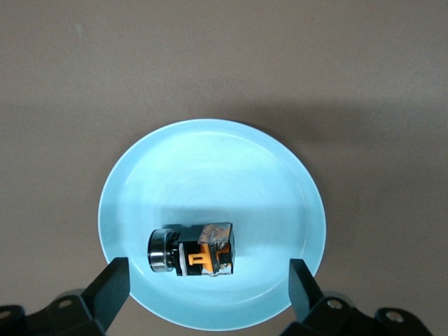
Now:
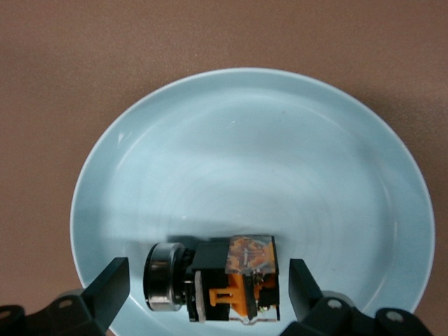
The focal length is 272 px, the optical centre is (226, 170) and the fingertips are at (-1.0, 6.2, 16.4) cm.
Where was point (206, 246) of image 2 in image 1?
[187, 230]
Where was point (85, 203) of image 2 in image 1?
[107, 207]
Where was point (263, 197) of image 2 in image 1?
[221, 196]
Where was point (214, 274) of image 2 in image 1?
[191, 244]
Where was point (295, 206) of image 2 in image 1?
[242, 199]
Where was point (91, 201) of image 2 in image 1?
[110, 207]
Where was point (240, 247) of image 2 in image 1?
[209, 230]
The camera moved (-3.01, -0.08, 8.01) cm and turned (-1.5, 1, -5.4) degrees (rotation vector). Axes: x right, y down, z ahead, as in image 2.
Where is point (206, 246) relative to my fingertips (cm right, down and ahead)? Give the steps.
Match in image 1: (187, 230)
Lens distortion: small
Corrected for the turn = (187, 230) rotated by (1.5, -1, 5.4) degrees = (177, 219)
Disparity in x = 177 - 206 = -29 px
Pixels from centre = 177 - 226 = -49 px
Depth = (focal length · move right - pixels from centre · move ahead) / disparity = (272 · (-3.01) - (-49) · 8.01) / (-29) = (-818.72 - (-392.49)) / (-29) = -426.23 / (-29) = 14.7 cm
Right of the camera = (x - centre x) · depth / focal length = (206 - 226) · 14.7 / 272 = -1.1 cm
Down from the camera = (y - centre y) · depth / focal length = (246 - 170) · 14.7 / 272 = 4.1 cm
Offset = (right, down, depth) - fingertips = (-1.1, 4.1, 14.7) - (-1.0, 6.2, 16.4) = (-0.1, -2.1, -1.7) cm
Between the fingers? no
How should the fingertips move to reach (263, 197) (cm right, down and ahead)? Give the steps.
Match in image 1: (221, 196)
Lens distortion: small
Corrected for the turn = (221, 196) rotated by (1.5, -1, 5.4) degrees = (214, 188)
Disparity in x = 214 - 263 = -49 px
Pixels from centre = 214 - 226 = -12 px
Depth = (focal length · move right - pixels from centre · move ahead) / disparity = (272 · (-3.01) - (-12) · 8.01) / (-49) = (-818.72 - (-96.12)) / (-49) = -722.6 / (-49) = 14.7 cm
Right of the camera = (x - centre x) · depth / focal length = (263 - 226) · 14.7 / 272 = 2.0 cm
Down from the camera = (y - centre y) · depth / focal length = (197 - 170) · 14.7 / 272 = 1.5 cm
Offset = (right, down, depth) - fingertips = (2.0, 1.5, 14.7) - (-1.0, 6.2, 16.4) = (3.0, -4.7, -1.7) cm
Between the fingers? no
